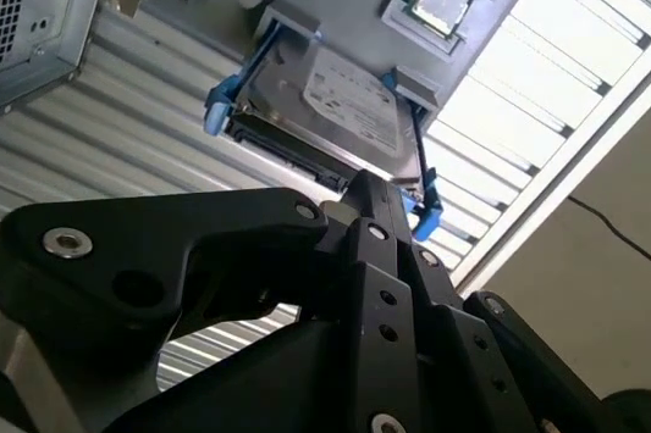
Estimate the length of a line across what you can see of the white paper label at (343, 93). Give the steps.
True size: about 5.8 cm
Edge pixels: (312, 74), (399, 126)
Size in the image = sqrt((399 - 312)^2 + (126 - 74)^2) = 101 px
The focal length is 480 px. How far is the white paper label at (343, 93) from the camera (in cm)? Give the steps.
Distance = focal length * true size / size in the image = 480 * 5.8 / 101 = 27.6 cm
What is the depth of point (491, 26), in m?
0.326
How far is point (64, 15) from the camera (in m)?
0.315
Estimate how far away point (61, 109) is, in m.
0.366
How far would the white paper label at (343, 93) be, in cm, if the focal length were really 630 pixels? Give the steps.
Distance = focal length * true size / size in the image = 630 * 5.8 / 101 = 36.2 cm
